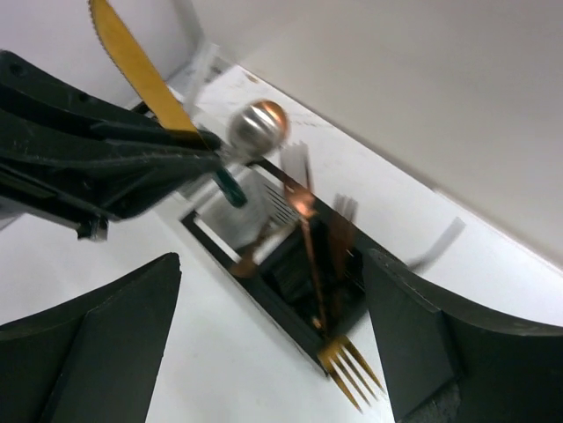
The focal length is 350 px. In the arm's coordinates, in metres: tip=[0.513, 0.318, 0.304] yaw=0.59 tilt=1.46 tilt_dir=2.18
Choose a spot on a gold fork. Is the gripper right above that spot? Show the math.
Gold fork: at (334, 353)
Where the gripper would land: (299, 339)
Gap right in the image ≈ 0.025 m
Gap up in the image ≈ -0.016 m
Image right, in the arm's axes = (cos(yaw), sin(yaw)) = (cos(0.59), sin(0.59)) = (0.831, 0.556)
Image up, in the arm's axes = (-sin(yaw), cos(yaw)) = (-0.556, 0.831)
Move = gap right × image right + gap up × image up = 0.025 × (0.831, 0.556) + (-0.016) × (-0.556, 0.831) = (0.030, 0.001) m
Target = tip + move = (0.513, 0.318) + (0.030, 0.001) = (0.543, 0.319) m
Distance to move = √(0.030² + 0.001²) = 0.030 m
Lined up (within 0.02 m)? 0.030 ≥ 0.02, so no
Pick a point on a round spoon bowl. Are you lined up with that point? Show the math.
Round spoon bowl: at (257, 125)
Where the gripper would land: (299, 339)
Gap right in the image ≈ -0.029 m
Gap up in the image ≈ 0.178 m
Image right, in the arm's axes = (cos(yaw), sin(yaw)) = (cos(0.59), sin(0.59)) = (0.831, 0.556)
Image up, in the arm's axes = (-sin(yaw), cos(yaw)) = (-0.556, 0.831)
Move = gap right × image right + gap up × image up = -0.029 × (0.831, 0.556) + 0.178 × (-0.556, 0.831) = (-0.123, 0.132) m
Target = tip + move = (0.513, 0.318) + (-0.123, 0.132) = (0.390, 0.450) m
Distance to move = √((-0.123)² + 0.132²) = 0.180 m
Lined up (within 0.02 m)? 0.180 ≥ 0.02, so no
